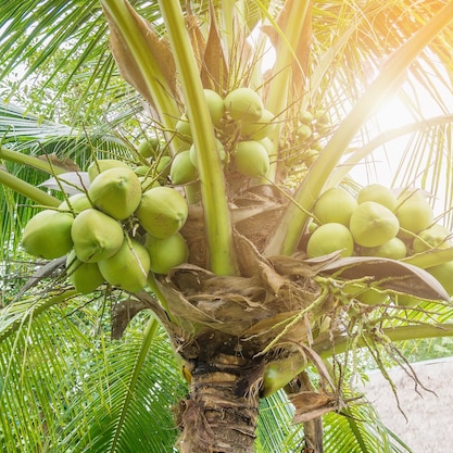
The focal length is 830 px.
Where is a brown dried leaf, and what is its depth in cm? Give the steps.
Position in the image: (389, 275)
Opposite edges: (325, 265), (447, 292)
Span in pixels = sqrt((447 - 325)^2 + (292 - 265)^2) = 125 px
Real span ≈ 44.2 cm
Depth = focal length * real span / span in pixels = 830 * 44.2 / 125 = 293.5 cm
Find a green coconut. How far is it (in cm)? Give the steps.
Position in the image: (116, 192)
Opposite edges: (88, 191), (140, 193)
Span in pixels = sqrt((140 - 88)^2 + (193 - 191)^2) = 52 px
Real span ≈ 18.3 cm
Depth = focal length * real span / span in pixels = 830 * 18.3 / 52 = 292.1 cm
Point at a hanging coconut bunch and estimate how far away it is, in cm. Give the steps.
Position in the image: (112, 229)
Opposite edges: (25, 249), (186, 212)
Span in pixels = sqrt((186 - 25)^2 + (249 - 212)^2) = 165 px
Real span ≈ 59.1 cm
Depth = focal length * real span / span in pixels = 830 * 59.1 / 165 = 297.3 cm
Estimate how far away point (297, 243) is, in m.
3.305
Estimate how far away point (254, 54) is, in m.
3.847
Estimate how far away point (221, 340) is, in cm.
334.4
